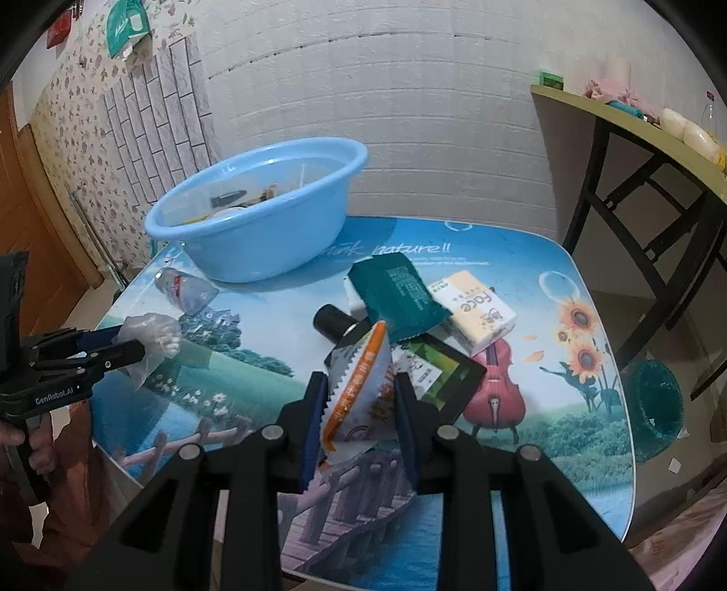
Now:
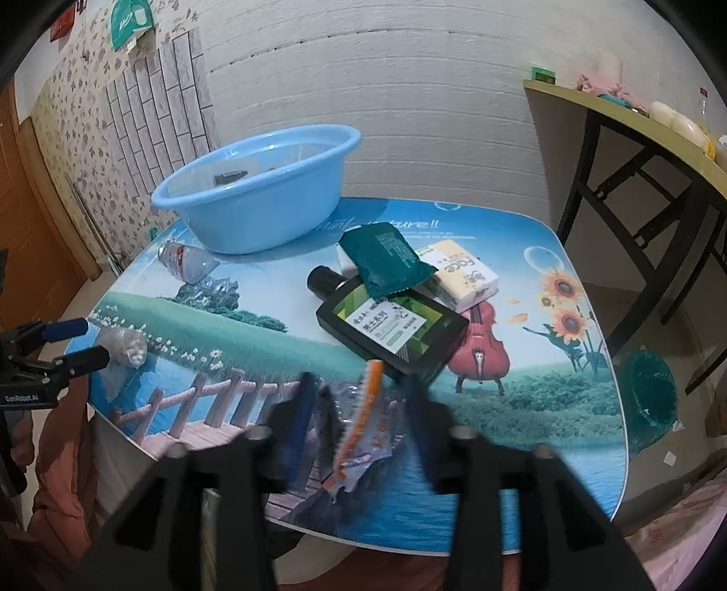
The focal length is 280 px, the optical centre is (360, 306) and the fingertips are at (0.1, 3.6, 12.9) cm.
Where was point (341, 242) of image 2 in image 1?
[350, 277]
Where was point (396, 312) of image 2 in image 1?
[410, 362]
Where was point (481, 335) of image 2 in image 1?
[497, 379]
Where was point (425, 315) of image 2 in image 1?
[441, 365]
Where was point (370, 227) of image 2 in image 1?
[381, 259]
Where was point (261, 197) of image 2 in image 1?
[262, 225]
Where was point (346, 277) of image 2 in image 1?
[356, 320]
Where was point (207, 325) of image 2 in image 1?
[209, 364]
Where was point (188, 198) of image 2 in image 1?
[184, 230]
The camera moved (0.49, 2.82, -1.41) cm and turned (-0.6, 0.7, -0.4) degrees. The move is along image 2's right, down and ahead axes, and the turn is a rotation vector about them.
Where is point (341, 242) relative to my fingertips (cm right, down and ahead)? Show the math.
Same point in image 1: (350, 277)
Lens distortion: small
Without the rotation = (350, 277) rotated by (0.6, -0.7, 0.4) degrees = (347, 274)
Parallax in y = 274 - 242 = 32 px
Pixels from centre = 274 - 306 = -32 px
Depth = (focal length · move down - pixels from centre · move ahead) / parallax = (280 · 2.82 - (-32) · (-1.41)) / 32 = (789.6 - 45.12) / 32 = 744.48 / 32 = 23.3 cm
Right of the camera = (x - centre x) · depth / focal length = (341 - 360) · 23.3 / 280 = -1.6 cm
Down from the camera = (y - centre y) · depth / focal length = (242 - 306) · 23.3 / 280 = -5.3 cm
Offset = (right, down, depth) - fingertips = (-1.6, -5.3, 23.3) - (0.1, 3.6, 12.9) = (-1.7, -8.9, 10.4) cm
Between the fingers? no
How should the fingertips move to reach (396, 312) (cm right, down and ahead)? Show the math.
Same point in image 1: (410, 362)
Lens distortion: small
Without the rotation = (410, 362) rotated by (0.6, -0.7, 0.4) degrees = (406, 359)
Parallax in y = 359 - 312 = 47 px
Pixels from centre = 359 - 306 = 53 px
Depth = (focal length · move down - pixels from centre · move ahead) / parallax = (280 · 2.82 - 53 · (-1.41)) / 47 = (789.6 - (-74.73)) / 47 = 864.33 / 47 = 18.4 cm
Right of the camera = (x - centre x) · depth / focal length = (396 - 360) · 18.4 / 280 = 2.4 cm
Down from the camera = (y - centre y) · depth / focal length = (312 - 306) · 18.4 / 280 = 0.4 cm
Offset = (right, down, depth) - fingertips = (2.4, 0.4, 18.4) - (0.1, 3.6, 12.9) = (2.3, -3.2, 5.5) cm
Between the fingers? no
